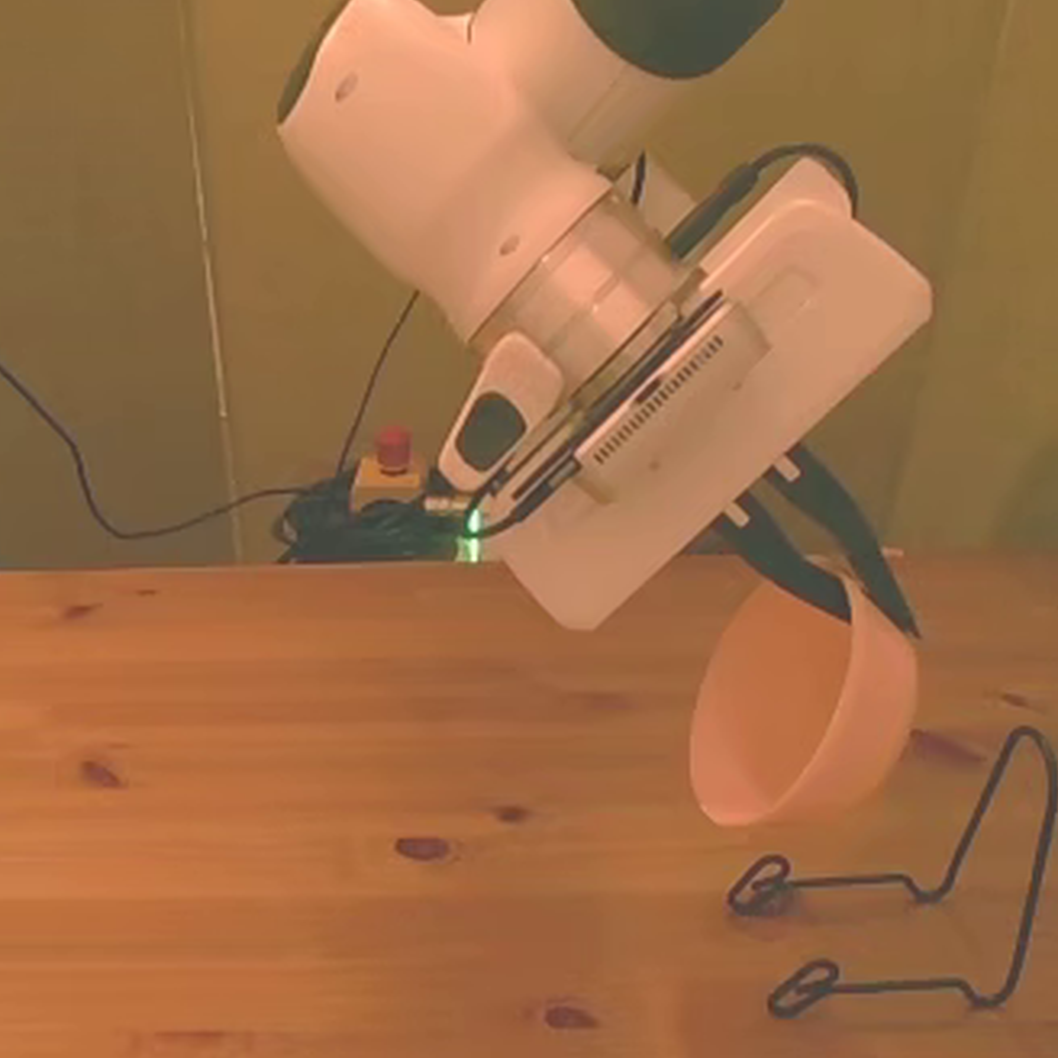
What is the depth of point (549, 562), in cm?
55.1
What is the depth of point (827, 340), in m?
0.502
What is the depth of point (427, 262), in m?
0.511
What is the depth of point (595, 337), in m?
0.495
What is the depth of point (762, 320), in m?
0.508
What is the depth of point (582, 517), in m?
0.543
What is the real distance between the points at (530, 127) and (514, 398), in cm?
10.3
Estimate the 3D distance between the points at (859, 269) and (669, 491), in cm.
11.0
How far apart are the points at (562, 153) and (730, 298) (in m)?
0.088
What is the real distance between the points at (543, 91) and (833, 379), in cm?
16.7
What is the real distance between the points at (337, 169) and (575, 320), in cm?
11.2
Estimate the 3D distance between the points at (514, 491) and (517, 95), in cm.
15.5
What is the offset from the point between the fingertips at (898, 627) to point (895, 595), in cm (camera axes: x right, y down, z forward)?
-0.7, -1.3, -1.4
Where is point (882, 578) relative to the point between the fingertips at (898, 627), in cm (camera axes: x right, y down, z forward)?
-1.3, -2.0, -1.5
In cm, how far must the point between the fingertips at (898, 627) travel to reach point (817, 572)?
4.6
